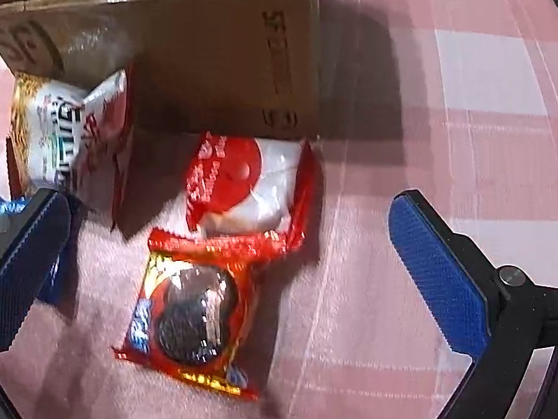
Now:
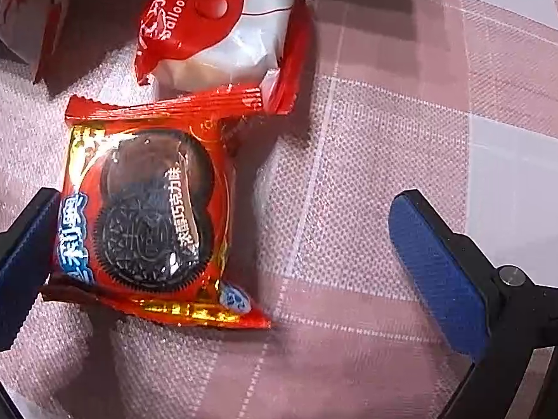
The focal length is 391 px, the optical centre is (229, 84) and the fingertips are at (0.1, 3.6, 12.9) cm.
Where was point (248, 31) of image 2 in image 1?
[266, 189]
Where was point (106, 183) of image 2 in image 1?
[167, 296]
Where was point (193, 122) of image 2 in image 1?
[230, 261]
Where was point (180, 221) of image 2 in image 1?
[209, 325]
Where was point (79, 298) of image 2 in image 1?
[139, 362]
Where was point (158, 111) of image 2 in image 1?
[207, 246]
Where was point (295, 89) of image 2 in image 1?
[304, 227]
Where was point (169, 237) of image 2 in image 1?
[201, 334]
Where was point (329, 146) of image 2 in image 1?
[334, 263]
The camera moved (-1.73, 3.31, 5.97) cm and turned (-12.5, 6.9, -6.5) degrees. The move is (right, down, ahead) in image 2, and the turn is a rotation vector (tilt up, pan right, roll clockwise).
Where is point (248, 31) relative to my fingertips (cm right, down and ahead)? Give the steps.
In image 1: (266, 189)
Lens distortion: small
Without the rotation = (266, 189) rotated by (12.5, -6.9, 6.5) degrees = (211, 102)
Shift in y = 102 − 31 = 71 px
Pixels from centre = 102 − 84 = 18 px
Depth = (focal length × move down − pixels from centre × move ahead) ÷ shift = (391 × 3.31 − 18 × 5.97) ÷ 71 = (1294.21 − 107.46) ÷ 71 = 1186.75 ÷ 71 = 16.7 cm
Right of the camera = (x − centre x) × depth ÷ focal length = (248 − 229) × 16.7 ÷ 391 = 0.8 cm
Down from the camera = (y − centre y) × depth ÷ focal length = (31 − 84) × 16.7 ÷ 391 = -2.3 cm
Offset = (right, down, depth) − fingertips = (0.8, -2.3, 16.7) − (0.1, 3.6, 12.9) = (0.7, -5.9, 3.8) cm
Between the fingers? no
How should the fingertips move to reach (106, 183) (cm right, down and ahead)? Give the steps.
In image 1: (167, 296)
Lens distortion: too large to triangulate
Depth ≈ 11.7 cm
Right of the camera ≈ -3.9 cm
Down from the camera ≈ 3.1 cm
Offset = (right, down, depth) − fingertips = (-3.9, 3.1, 11.7) − (0.1, 3.6, 12.9) = (-4.0, -0.5, -1.2) cm
Between the fingers? maybe
